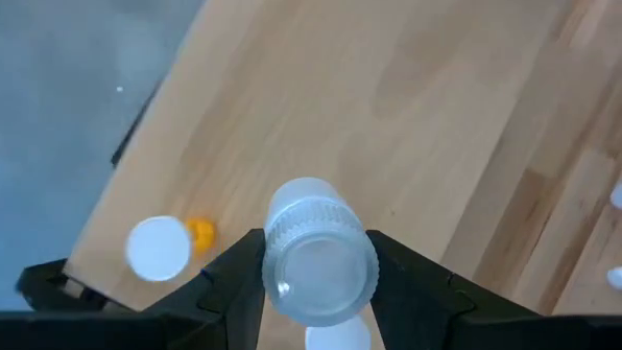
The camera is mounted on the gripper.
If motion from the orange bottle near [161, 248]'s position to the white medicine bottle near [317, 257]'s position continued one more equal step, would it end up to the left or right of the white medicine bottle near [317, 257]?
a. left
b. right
b.
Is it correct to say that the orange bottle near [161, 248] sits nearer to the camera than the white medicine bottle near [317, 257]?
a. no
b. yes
a.
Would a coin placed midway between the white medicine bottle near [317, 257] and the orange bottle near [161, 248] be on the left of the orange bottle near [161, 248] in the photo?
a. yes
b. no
b.
